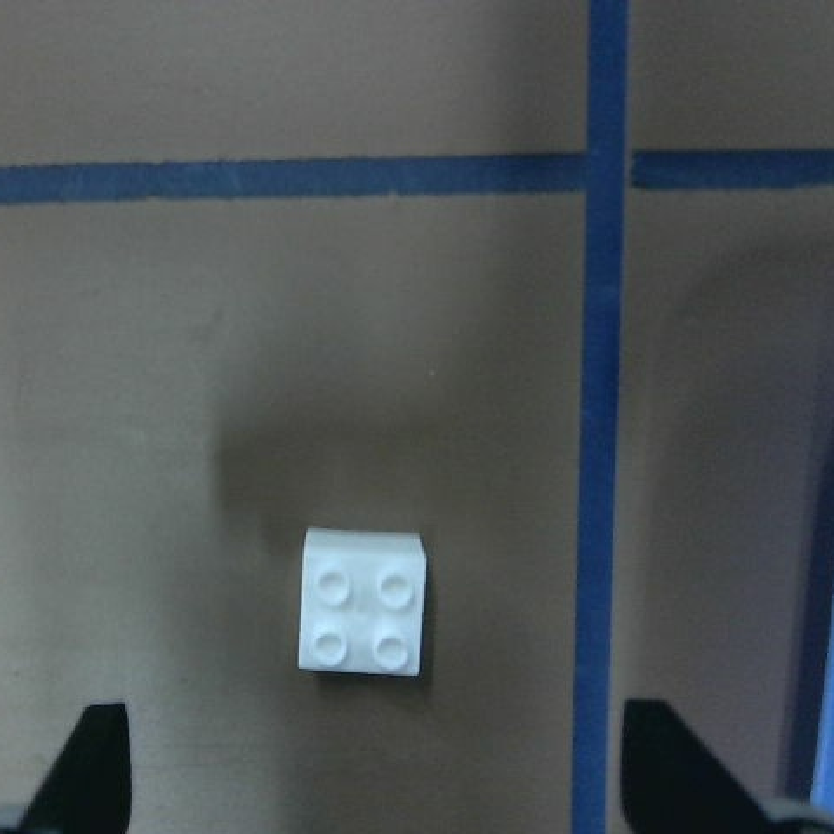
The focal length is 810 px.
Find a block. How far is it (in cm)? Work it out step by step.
Pixel: (360, 577)
Opposite edges: (358, 673), (366, 532)
Size in the image = √((366 - 358)² + (673 - 532)²) = 141 px
True size ≈ 3.7 cm
Distance from the camera = focal length × true size / size in the image = 810 × 3.7 / 141 = 21.3 cm
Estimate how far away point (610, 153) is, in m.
0.21
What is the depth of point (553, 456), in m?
0.22
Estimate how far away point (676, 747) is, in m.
0.12
